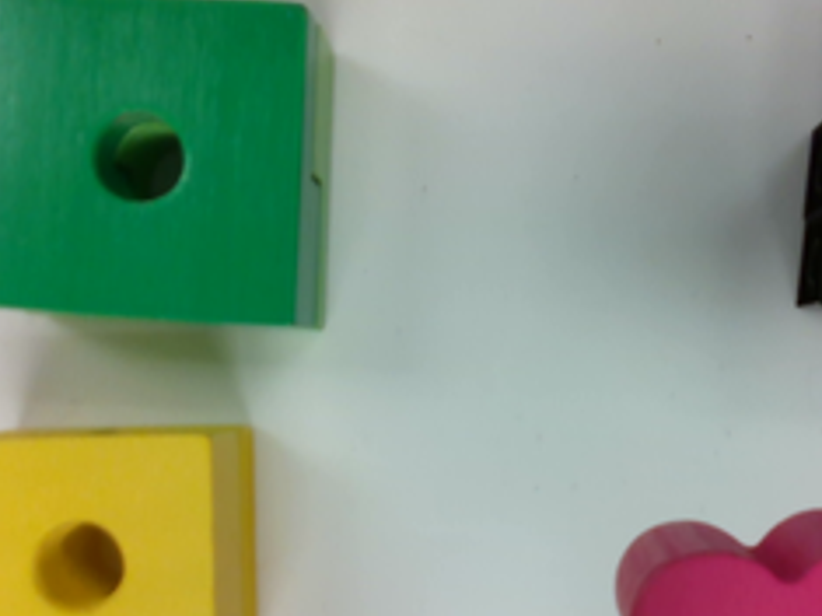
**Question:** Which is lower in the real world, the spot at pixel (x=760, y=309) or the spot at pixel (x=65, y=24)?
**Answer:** It's the spot at pixel (x=760, y=309).

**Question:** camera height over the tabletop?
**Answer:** The camera is at 0.233 metres.

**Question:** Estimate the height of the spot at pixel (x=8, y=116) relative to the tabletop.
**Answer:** It's 0.030 metres up.

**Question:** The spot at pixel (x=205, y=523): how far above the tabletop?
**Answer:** It's 0.029 metres up.

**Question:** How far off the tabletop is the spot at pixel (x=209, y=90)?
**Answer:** Its height is 0.029 metres.

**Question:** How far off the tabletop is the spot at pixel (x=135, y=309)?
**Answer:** Its height is 0.029 metres.

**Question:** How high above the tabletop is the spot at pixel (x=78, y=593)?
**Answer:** It's 0.022 metres up.

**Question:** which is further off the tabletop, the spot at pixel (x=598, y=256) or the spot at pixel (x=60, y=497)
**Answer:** The spot at pixel (x=60, y=497) is higher.

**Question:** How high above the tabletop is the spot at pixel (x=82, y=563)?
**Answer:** Its height is 0.015 metres.

